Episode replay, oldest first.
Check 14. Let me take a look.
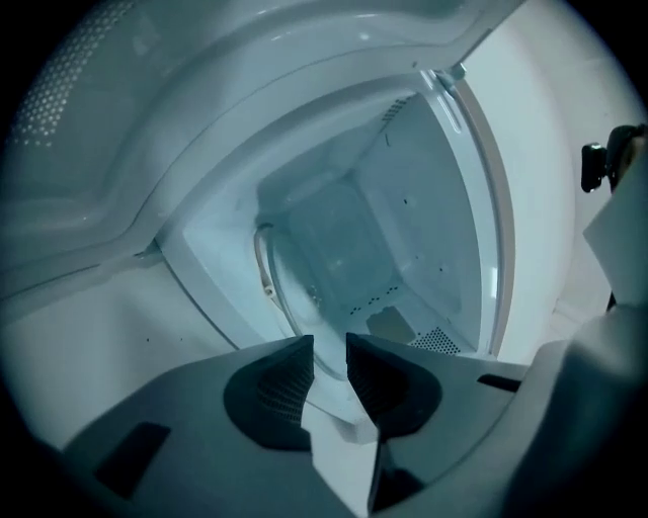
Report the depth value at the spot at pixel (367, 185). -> Roughly 25.4 centimeters
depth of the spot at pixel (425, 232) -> Roughly 18.3 centimeters
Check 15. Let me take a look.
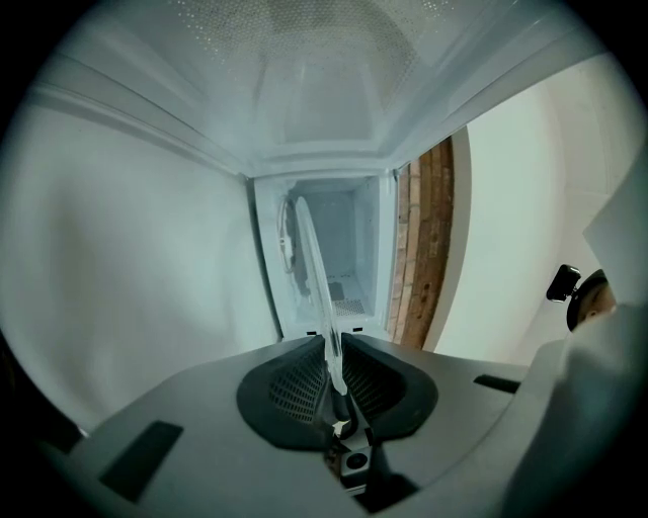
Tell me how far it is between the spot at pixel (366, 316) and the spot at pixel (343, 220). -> Roughly 29.2 centimeters
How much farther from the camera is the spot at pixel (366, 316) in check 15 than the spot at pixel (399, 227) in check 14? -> 5.0 centimeters
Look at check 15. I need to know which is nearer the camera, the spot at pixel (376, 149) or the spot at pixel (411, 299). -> The spot at pixel (376, 149)
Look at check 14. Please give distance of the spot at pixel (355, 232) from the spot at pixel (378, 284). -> Roughly 13.3 centimeters
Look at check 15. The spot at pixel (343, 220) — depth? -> Roughly 46.7 centimeters
